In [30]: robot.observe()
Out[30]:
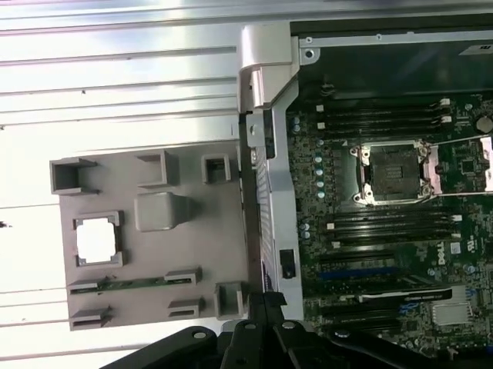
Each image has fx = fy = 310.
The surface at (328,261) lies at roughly 354 mm from the camera.
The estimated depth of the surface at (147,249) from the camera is 365 mm.
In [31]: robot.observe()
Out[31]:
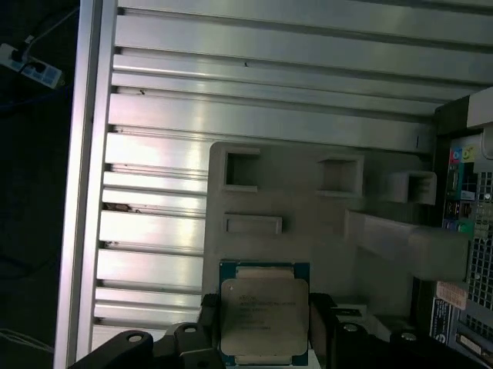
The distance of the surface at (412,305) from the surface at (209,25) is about 360 mm.
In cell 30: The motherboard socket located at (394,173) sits 360 mm from the camera.
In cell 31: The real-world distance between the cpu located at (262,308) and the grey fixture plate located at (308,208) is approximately 175 mm.
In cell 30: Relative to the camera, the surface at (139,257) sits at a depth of 364 mm.
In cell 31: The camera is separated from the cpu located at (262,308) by 147 mm.
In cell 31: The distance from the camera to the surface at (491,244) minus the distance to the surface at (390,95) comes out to -73 mm.
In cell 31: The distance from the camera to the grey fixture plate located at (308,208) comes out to 308 mm.
